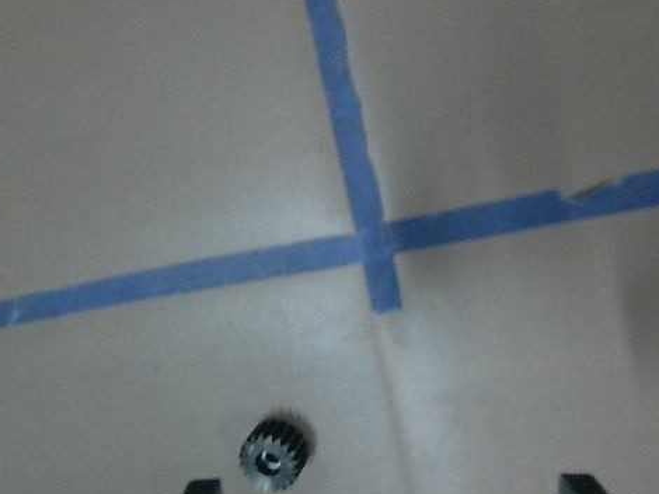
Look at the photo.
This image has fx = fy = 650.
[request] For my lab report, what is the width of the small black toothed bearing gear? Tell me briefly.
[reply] The small black toothed bearing gear is roughly 0.020 m across.
